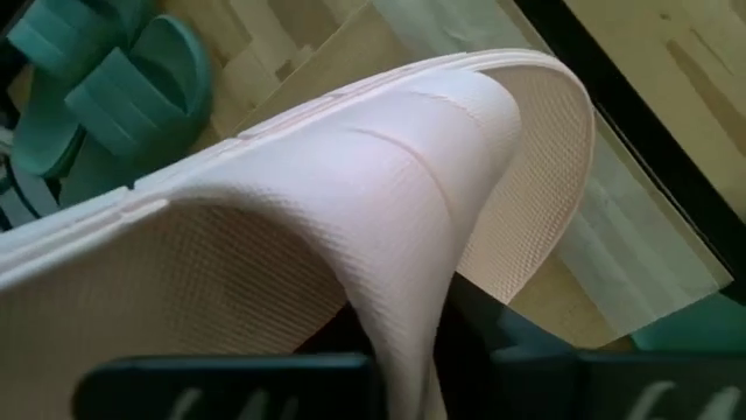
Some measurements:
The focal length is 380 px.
- How much approach distance remains between the fingertips and the sage-green slide near <141, 100>?
[1] 0.07 metres
[2] 0.03 metres
[3] 0.13 metres
[4] 0.27 metres
- 4
- What is the lateral distance, with direction, from the gripper tips to the sage-green slide near <141, 100>?
[1] right by 0.23 metres
[2] left by 0.23 metres
- 2
